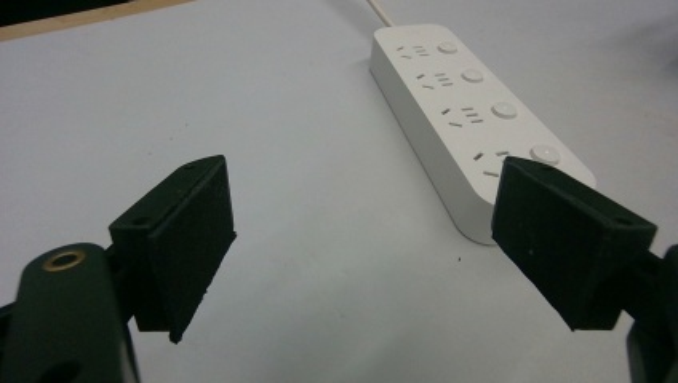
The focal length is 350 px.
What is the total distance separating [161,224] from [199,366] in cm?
10.1

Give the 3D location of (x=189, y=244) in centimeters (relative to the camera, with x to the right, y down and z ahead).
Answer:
(-3.4, 1.2, 7.9)

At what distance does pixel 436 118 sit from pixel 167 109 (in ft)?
0.656

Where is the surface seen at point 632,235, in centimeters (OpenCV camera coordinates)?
(5.8, 0.9, 6.8)

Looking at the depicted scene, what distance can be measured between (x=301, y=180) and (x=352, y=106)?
89mm

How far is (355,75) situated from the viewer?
30.2cm

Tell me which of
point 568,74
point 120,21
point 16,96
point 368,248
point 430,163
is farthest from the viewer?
point 120,21

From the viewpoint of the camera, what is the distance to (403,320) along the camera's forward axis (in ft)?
0.517

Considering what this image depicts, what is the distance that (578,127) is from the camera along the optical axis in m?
0.258

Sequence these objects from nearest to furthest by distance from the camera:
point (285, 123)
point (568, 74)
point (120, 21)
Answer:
point (285, 123) < point (568, 74) < point (120, 21)

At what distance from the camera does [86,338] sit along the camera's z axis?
5.0 cm

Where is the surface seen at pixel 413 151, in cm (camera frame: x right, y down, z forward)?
(5.0, -2.8, 23.6)

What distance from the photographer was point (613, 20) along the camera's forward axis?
0.394m

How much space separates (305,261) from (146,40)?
307 millimetres

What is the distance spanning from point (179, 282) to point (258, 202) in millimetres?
130

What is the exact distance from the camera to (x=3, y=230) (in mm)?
188

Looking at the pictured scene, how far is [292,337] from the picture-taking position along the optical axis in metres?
0.152

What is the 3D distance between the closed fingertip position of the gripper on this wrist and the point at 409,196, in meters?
0.102

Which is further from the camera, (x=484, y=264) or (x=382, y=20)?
(x=382, y=20)

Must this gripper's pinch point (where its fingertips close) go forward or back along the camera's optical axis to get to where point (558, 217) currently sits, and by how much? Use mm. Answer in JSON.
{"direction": "back", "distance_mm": 30}

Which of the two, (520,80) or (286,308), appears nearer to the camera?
(286,308)

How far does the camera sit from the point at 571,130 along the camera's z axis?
0.839 ft

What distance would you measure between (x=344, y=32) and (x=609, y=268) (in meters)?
0.345

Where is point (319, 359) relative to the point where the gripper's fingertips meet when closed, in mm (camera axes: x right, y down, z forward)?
(-18, 69, 34)

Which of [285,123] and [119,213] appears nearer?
[119,213]

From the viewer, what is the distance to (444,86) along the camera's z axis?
235 millimetres

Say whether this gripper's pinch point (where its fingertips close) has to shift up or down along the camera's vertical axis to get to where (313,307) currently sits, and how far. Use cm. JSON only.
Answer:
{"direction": "down", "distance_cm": 5.2}
